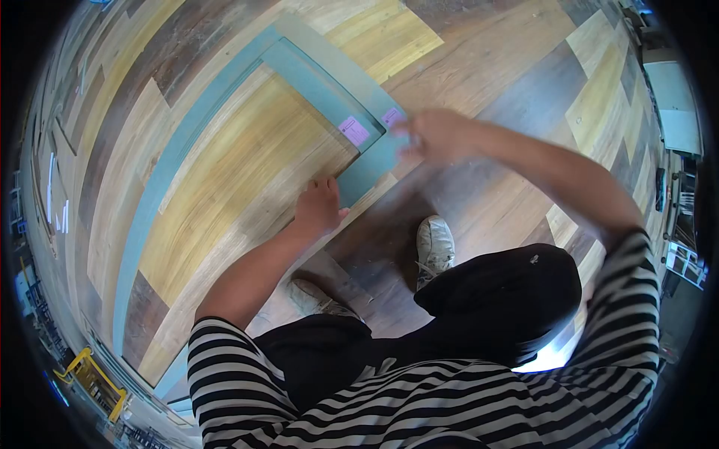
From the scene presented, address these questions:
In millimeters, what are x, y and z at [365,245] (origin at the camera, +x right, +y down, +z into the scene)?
(7, 77, 556)

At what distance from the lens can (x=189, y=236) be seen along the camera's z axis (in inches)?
20.65

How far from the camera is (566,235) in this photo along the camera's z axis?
23.74 inches

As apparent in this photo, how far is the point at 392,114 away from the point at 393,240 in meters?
0.29

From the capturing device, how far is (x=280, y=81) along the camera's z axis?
1.514 feet

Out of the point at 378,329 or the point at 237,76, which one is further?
the point at 378,329

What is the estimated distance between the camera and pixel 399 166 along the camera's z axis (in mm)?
515

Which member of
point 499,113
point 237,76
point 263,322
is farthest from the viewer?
point 263,322

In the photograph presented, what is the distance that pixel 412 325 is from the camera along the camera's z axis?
2.038ft

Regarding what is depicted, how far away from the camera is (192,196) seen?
1.644ft

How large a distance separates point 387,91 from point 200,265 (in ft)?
2.26

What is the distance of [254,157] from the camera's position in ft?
1.63

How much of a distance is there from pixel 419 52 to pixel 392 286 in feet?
1.99

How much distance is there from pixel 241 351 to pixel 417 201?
18.48 inches

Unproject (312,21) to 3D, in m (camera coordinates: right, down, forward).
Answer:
(-0.125, -0.486, 0.418)

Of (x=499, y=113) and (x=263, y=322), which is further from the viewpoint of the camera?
(x=263, y=322)

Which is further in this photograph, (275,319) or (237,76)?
(275,319)

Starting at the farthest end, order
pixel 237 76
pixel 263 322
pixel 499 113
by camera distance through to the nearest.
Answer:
pixel 263 322
pixel 499 113
pixel 237 76

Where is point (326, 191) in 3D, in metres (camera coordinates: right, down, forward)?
(-0.072, -0.045, 0.454)

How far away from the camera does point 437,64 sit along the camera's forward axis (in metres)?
0.47

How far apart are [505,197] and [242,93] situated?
74.5cm

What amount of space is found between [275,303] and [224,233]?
0.23 metres

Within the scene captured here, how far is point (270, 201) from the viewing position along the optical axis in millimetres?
517
